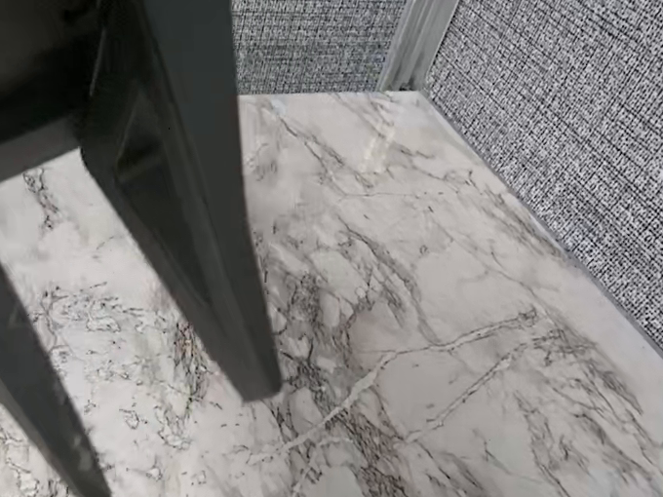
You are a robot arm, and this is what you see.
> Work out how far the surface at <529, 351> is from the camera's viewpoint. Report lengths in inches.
22.4 inches
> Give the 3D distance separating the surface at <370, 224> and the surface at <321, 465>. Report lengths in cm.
25.6 centimeters
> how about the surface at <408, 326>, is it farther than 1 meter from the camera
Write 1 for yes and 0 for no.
0
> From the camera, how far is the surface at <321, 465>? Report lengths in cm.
42.3 centimeters
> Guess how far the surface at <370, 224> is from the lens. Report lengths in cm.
62.6 centimeters
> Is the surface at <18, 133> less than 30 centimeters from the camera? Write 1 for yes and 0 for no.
1
